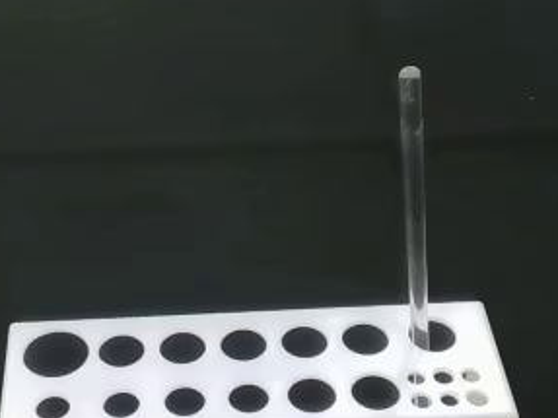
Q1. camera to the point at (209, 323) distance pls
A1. Around 562 millimeters

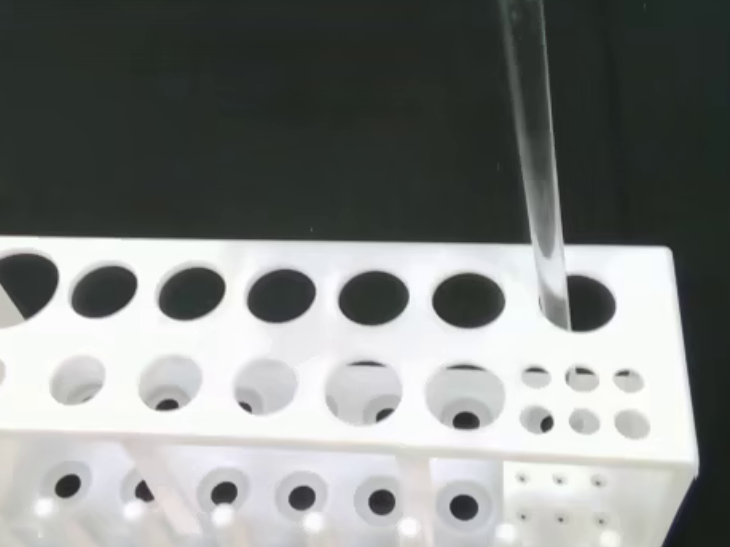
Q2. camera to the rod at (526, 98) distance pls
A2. Around 204 millimeters

